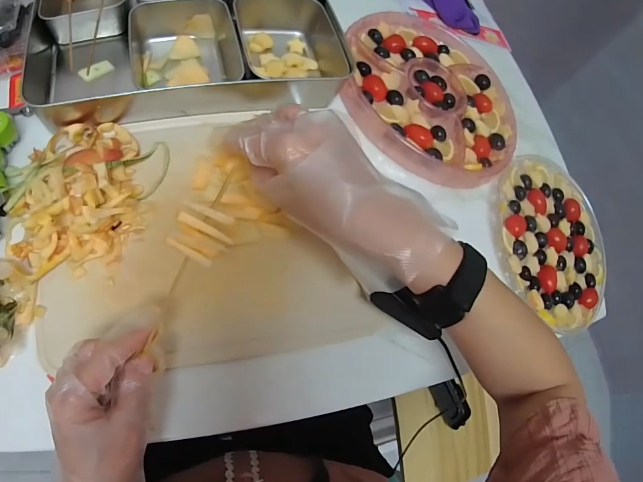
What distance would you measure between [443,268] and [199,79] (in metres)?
0.30

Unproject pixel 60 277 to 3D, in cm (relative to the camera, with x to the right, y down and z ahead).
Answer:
(-22.3, 3.0, 30.5)

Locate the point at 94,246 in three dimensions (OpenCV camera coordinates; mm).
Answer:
(-190, 3, 313)

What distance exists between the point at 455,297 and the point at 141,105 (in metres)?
0.34

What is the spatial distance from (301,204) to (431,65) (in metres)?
0.34

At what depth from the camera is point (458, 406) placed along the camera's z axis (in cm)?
70.9

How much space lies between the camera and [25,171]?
31.9 centimetres

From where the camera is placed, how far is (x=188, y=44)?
41.3cm

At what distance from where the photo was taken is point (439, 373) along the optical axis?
16.05 inches

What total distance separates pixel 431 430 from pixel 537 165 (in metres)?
0.46

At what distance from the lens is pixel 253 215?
364mm

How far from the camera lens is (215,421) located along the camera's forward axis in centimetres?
32.8

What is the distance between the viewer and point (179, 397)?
0.32 meters

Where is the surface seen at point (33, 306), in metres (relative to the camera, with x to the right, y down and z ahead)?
(-0.244, 0.055, 0.290)

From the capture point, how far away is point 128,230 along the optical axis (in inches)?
13.20

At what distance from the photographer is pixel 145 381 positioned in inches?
9.60
